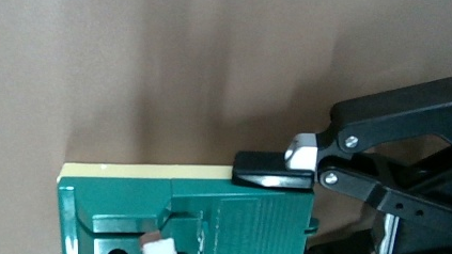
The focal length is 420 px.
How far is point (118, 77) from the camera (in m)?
0.191
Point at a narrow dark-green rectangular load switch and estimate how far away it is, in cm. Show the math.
Position in the image: (226, 225)
Opposite edges: (61, 227), (316, 227)
Size in the image = 316 - 61 = 255 px
Physical size ≈ 12.1 cm
Distance = focal length * physical size / size in the image = 420 * 12.1 / 255 = 19.9 cm
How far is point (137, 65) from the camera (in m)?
0.190
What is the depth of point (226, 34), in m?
0.187
